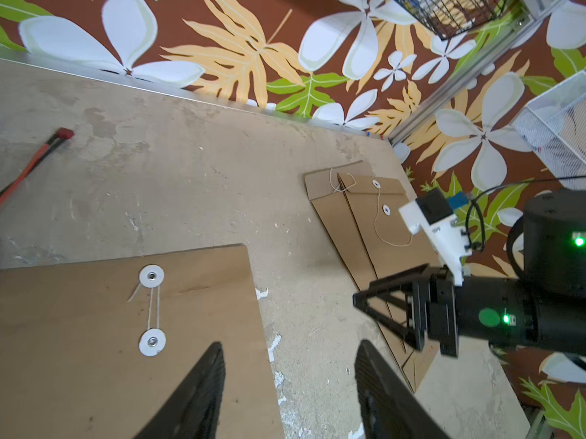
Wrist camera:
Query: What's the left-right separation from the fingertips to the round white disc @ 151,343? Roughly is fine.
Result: Left 15 centimeters.
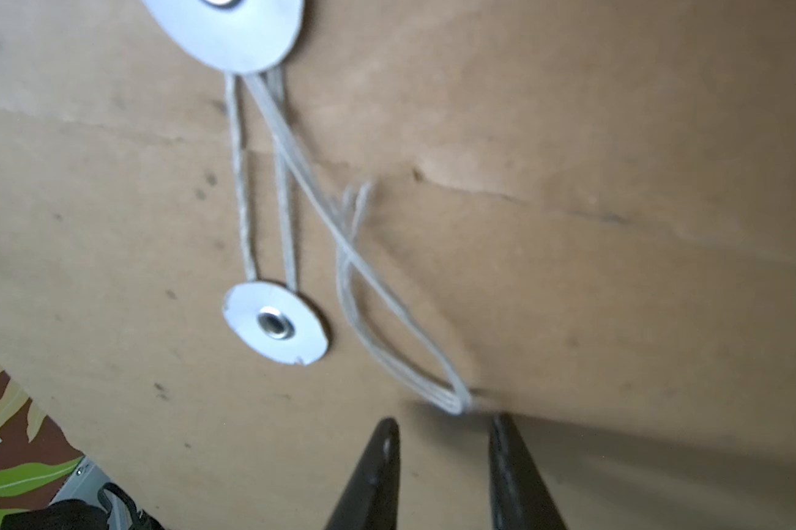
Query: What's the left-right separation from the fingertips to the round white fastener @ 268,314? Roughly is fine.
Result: Left 4 centimeters.
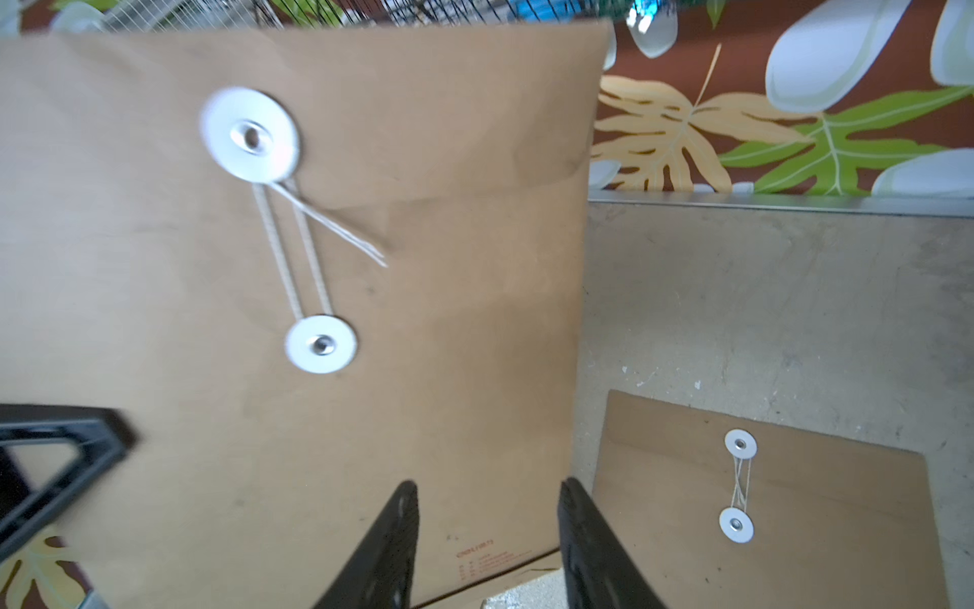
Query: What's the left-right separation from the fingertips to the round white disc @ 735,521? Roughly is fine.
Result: Right 22 centimeters.
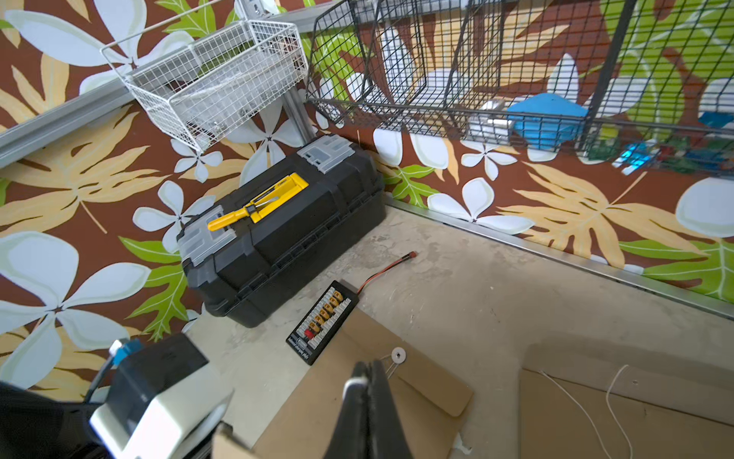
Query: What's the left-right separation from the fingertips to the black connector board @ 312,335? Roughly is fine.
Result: Left 10 centimeters.
